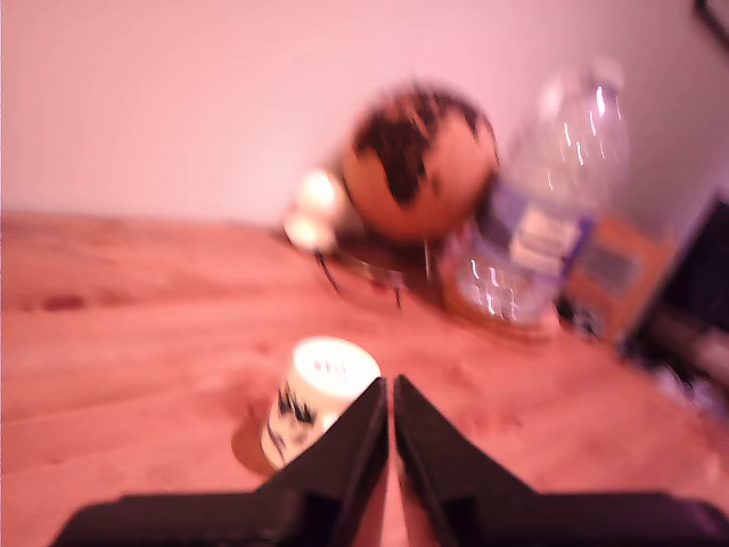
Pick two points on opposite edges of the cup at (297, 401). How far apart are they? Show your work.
Physical span ≈ 10.8 cm
Edge pixels: (260, 441), (353, 344)
Apparent span = √((353 − 260)² + (441 − 344)²) = 134 px
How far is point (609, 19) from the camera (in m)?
1.08
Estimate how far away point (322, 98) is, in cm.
80.1
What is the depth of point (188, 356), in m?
0.49
